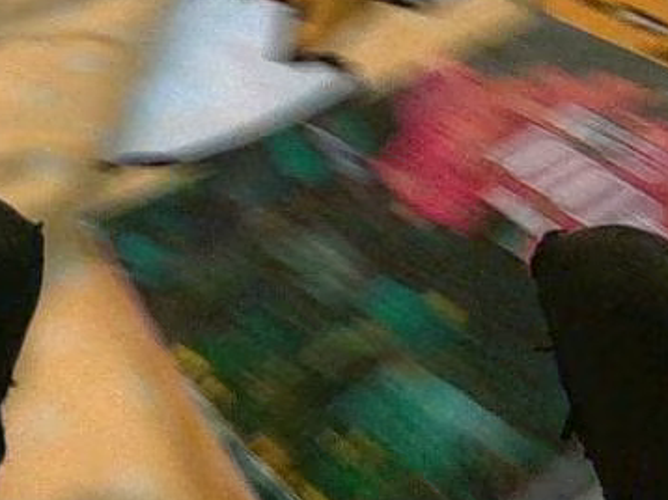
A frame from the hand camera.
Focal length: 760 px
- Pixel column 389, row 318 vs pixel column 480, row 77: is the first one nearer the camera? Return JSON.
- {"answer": true}
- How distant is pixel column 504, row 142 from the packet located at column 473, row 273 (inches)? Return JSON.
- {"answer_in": 2.3}
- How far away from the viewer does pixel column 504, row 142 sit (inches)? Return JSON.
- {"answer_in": 10.2}
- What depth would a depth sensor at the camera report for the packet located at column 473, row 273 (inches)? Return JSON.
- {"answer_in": 8.8}
